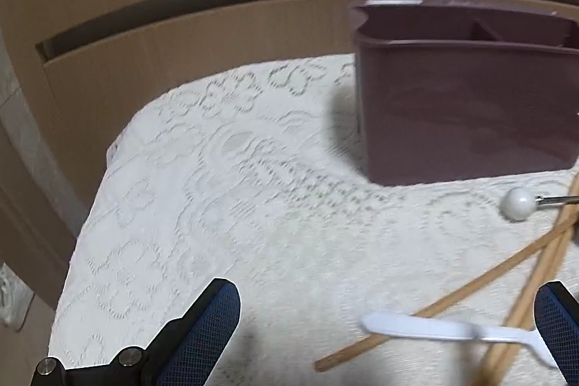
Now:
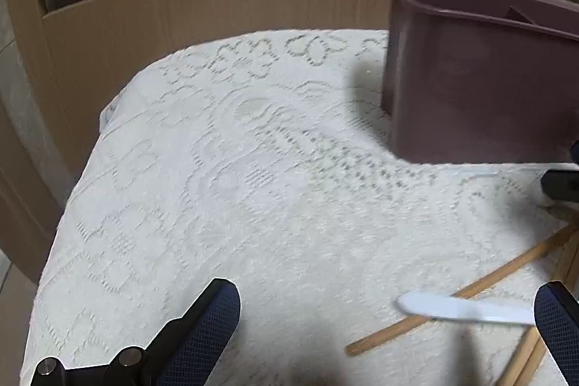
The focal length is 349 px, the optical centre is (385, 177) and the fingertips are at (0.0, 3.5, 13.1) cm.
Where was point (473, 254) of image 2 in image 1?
[442, 272]
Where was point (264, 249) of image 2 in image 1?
[246, 275]
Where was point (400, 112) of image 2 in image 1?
[367, 139]
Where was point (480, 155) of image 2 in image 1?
[452, 172]
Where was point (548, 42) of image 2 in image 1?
[511, 55]
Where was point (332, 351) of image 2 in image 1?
[303, 367]
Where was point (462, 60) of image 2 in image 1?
[420, 85]
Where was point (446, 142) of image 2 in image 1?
[417, 163]
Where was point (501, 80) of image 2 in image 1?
[459, 100]
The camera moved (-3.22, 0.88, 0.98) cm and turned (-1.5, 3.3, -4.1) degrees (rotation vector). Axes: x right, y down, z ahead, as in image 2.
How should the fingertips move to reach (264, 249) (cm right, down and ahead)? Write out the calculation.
Match in image 1: (246, 275)
Lens distortion: too large to triangulate
Depth ≈ 17.3 cm
Right of the camera ≈ -6.3 cm
Down from the camera ≈ 3.7 cm
From the fingertips = (right, down, depth) - fingertips = (-6.3, 3.7, 17.3) - (0.0, 3.5, 13.1) = (-6.3, 0.2, 4.2) cm
Is that point where the fingertips would close? no
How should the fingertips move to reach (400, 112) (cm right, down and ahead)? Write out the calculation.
Match in image 1: (367, 139)
Lens distortion: small
Corrected for the turn = (367, 139) rotated by (1.5, -3.3, 4.1) degrees = (350, 128)
Disparity in x = 350 - 400 = -50 px
Pixels from centre = 350 - 385 = -35 px
Depth = (focal length * move right - pixels from centre * move ahead) / disparity = (349 * (-3.22) - (-35) * 0.98) / (-50) = (-1123.78 - (-34.3)) / (-50) = -1089.48 / (-50) = 21.8 cm
Right of the camera = (x - centre x) * depth / focal length = (400 - 385) * 21.8 / 349 = 0.9 cm
Down from the camera = (y - centre y) * depth / focal length = (112 - 177) * 21.8 / 349 = -4.1 cm
From the fingertips = (right, down, depth) - fingertips = (0.9, -4.1, 21.8) - (0.0, 3.5, 13.1) = (0.9, -7.6, 8.7) cm
Is that point where the fingertips would close? no
